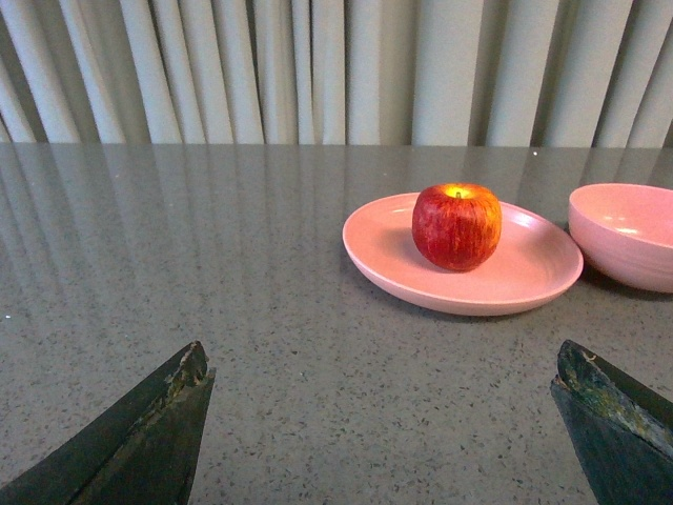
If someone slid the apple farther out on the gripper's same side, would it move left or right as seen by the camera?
right

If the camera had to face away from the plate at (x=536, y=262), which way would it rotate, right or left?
left

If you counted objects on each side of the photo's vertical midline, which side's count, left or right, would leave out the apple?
left

